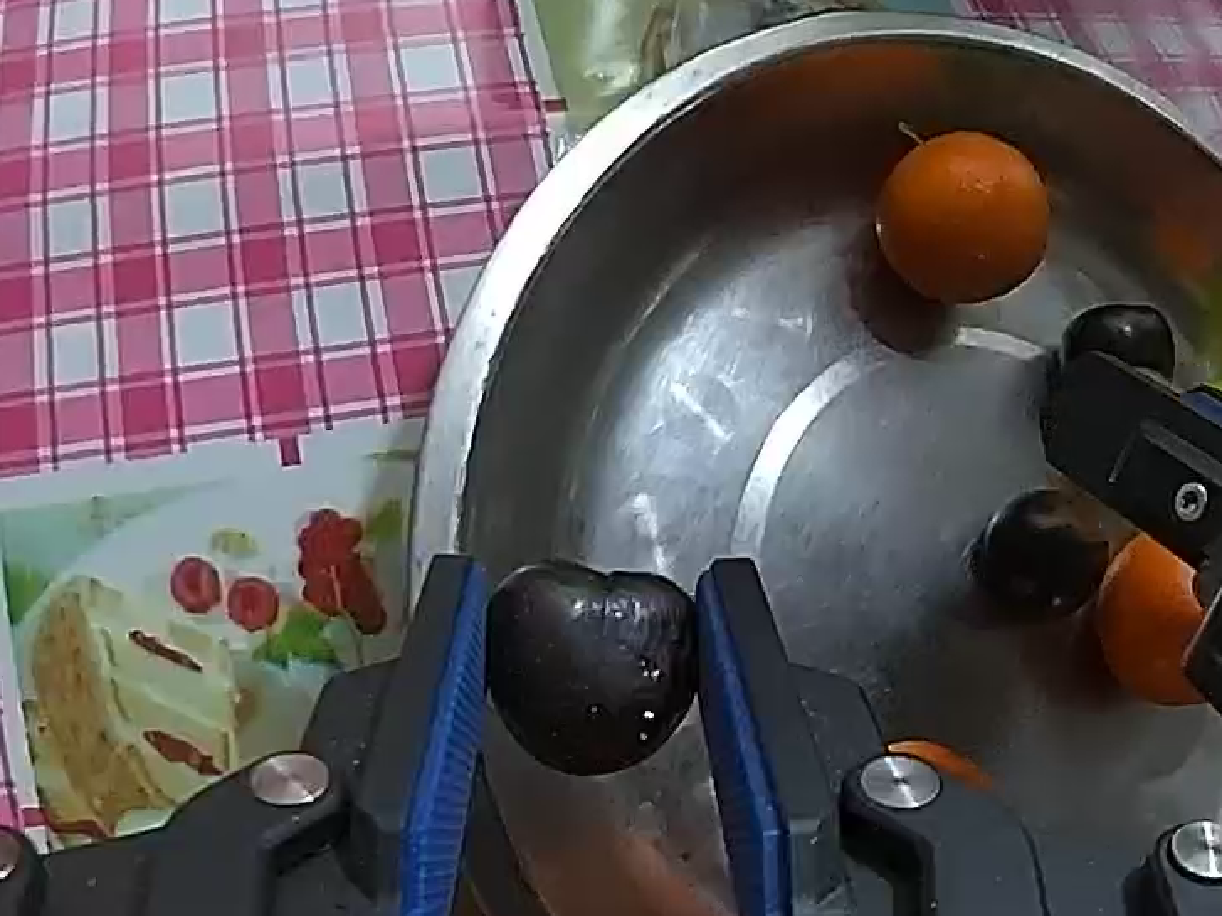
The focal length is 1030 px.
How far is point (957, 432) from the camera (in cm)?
21.0
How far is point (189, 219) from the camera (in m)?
0.194
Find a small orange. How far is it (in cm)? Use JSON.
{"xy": [967, 202], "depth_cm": 19.4}
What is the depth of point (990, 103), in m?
0.216
